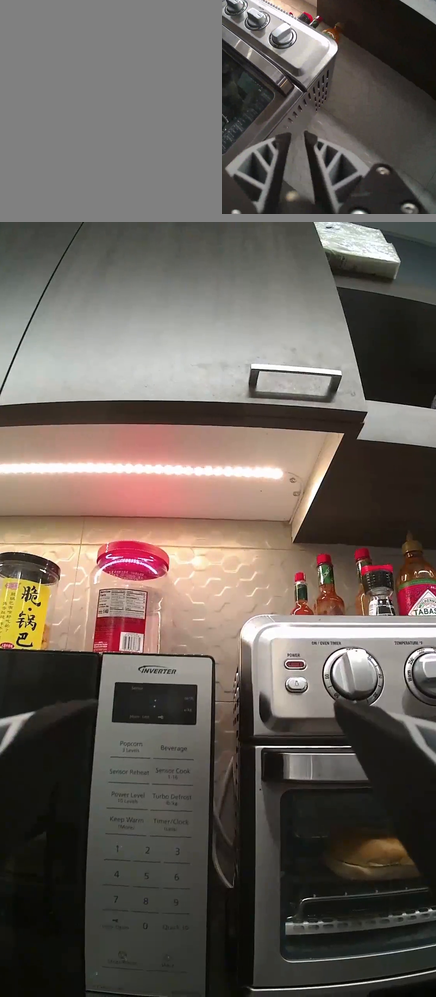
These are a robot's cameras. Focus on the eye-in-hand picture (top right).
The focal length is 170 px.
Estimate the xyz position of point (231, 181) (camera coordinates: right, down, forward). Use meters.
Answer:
(-0.039, 0.032, 0.062)

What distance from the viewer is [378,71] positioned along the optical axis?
0.70 m

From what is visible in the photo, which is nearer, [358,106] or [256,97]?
[256,97]

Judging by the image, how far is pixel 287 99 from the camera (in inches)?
10.36

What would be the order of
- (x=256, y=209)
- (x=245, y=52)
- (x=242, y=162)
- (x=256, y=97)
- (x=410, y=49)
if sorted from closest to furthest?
(x=256, y=209), (x=242, y=162), (x=245, y=52), (x=256, y=97), (x=410, y=49)

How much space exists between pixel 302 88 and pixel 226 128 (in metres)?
0.14

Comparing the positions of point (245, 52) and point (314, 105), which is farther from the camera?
point (314, 105)

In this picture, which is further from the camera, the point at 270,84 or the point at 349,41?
the point at 349,41

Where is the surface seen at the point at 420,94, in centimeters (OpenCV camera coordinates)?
(37.1, -4.7, 68.9)

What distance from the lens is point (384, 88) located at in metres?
0.69

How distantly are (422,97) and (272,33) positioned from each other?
63.7 cm

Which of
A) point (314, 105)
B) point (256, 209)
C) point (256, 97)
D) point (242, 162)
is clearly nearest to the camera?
point (256, 209)

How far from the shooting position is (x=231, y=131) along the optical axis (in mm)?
247

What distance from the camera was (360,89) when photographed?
2.253ft

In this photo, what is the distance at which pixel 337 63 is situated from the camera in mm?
698

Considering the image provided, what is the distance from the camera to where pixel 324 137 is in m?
0.65

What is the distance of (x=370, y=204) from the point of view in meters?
0.06

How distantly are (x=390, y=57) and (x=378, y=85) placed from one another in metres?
0.11

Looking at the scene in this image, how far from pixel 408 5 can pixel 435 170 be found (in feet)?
1.98

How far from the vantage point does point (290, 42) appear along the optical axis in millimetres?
276

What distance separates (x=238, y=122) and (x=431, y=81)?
640 mm

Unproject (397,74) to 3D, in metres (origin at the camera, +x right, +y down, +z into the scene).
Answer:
(0.281, -0.132, 0.698)

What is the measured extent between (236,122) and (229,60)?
0.13 metres
